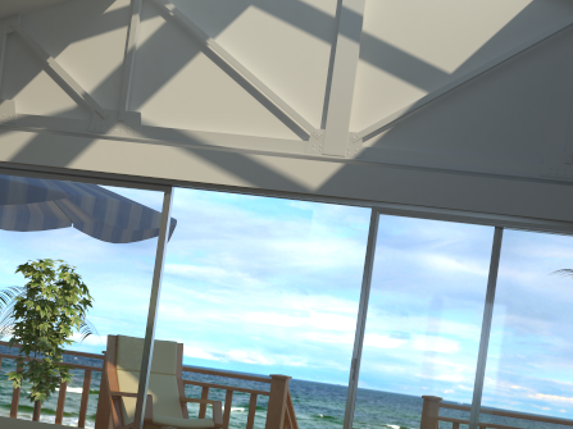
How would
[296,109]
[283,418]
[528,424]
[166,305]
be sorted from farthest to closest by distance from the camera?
[166,305], [283,418], [296,109], [528,424]

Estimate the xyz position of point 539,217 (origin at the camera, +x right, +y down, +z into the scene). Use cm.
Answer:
(145, 2, 653)

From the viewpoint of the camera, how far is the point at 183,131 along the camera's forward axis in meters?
7.10

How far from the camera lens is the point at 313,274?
13.5 metres

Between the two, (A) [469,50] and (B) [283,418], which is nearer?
(A) [469,50]

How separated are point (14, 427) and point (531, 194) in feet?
10.9

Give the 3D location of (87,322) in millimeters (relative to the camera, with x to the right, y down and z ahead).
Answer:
(-1253, 680, 7156)

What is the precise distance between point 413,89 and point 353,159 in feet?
1.83

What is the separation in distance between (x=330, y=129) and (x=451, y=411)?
72.0 inches

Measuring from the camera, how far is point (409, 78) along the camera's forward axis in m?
6.89

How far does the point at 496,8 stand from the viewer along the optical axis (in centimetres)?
684

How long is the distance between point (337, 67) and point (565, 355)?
2179mm

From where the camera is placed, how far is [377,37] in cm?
697

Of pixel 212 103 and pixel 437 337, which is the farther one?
pixel 212 103

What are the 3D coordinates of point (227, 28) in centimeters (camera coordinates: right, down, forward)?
(-36, -114, 719)

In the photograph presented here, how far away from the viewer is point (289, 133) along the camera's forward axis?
7.01m

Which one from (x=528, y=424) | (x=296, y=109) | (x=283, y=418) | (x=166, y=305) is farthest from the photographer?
(x=166, y=305)

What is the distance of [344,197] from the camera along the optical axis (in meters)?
6.81

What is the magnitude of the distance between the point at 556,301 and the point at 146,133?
2.70 meters

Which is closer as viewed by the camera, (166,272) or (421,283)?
(421,283)

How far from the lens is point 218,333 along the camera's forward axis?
527 inches

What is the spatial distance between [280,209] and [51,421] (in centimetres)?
674

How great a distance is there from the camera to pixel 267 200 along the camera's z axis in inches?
534
